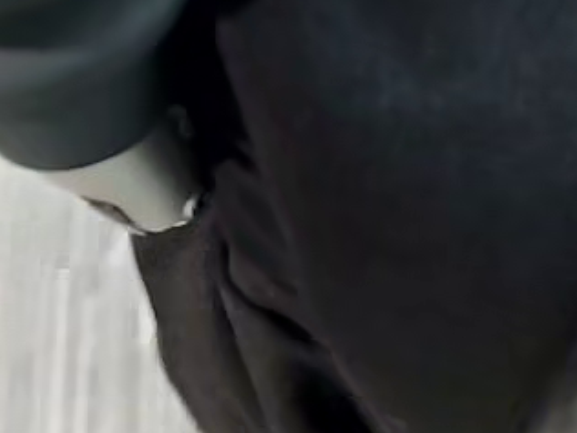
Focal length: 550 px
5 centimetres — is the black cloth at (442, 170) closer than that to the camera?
No.

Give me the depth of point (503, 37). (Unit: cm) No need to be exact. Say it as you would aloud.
Six centimetres.

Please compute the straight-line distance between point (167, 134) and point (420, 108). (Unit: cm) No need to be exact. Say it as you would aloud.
Four centimetres.

